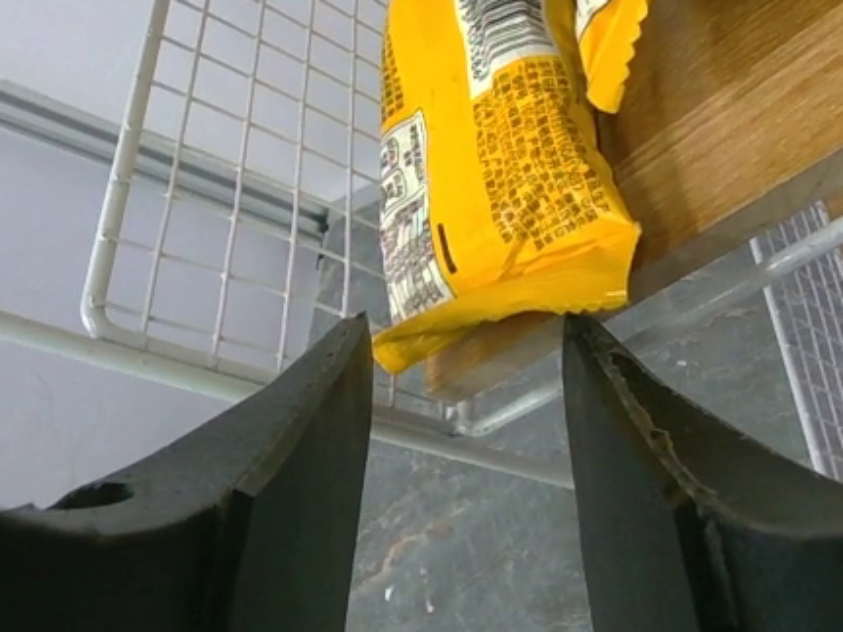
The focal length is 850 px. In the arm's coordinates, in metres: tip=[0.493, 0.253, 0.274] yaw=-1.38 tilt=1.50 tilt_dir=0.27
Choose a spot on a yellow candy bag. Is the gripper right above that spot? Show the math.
Yellow candy bag: pixel (511, 231)
Going straight down, the gripper lands at: (506, 350)
Gap right in the picture ≈ 0.017 m
Gap up in the picture ≈ 0.010 m
Picture right, in the arm's axes = (cos(yaw), sin(yaw)) = (cos(-1.38), sin(-1.38)) = (0.190, -0.982)
Picture up, in the arm's axes = (-sin(yaw), cos(yaw)) = (0.982, 0.190)
Move = gap right × picture right + gap up × picture up = 0.017 × (0.190, -0.982) + 0.010 × (0.982, 0.190) = (0.013, -0.015) m
Target = tip + move = (0.493, 0.253) + (0.013, -0.015) = (0.506, 0.238) m
Length of the move = √(0.013² + (-0.015)²) = 0.01985 m
Lined up (within 0.02 m)? 0.01985 < 0.02, so yes
